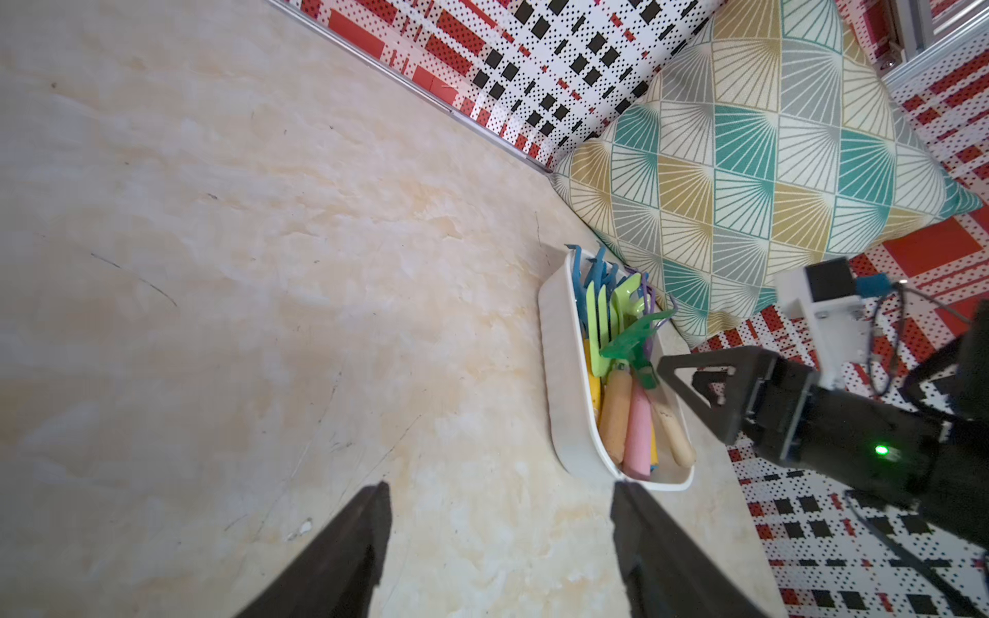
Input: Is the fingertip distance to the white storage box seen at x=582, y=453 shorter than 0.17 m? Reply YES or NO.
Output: NO.
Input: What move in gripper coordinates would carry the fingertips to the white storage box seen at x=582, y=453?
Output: Right: 0.074 m; down: 0.163 m; forward: 0.159 m.
